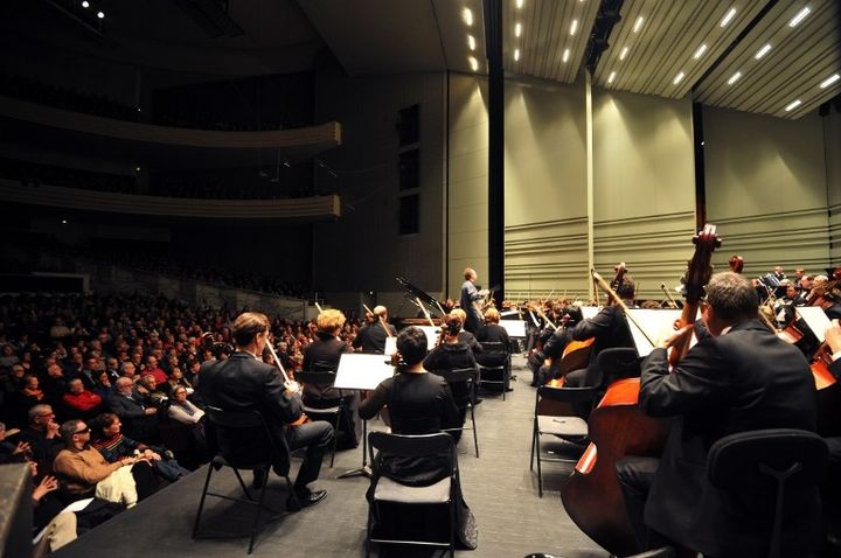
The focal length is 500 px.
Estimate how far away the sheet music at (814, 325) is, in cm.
313.3
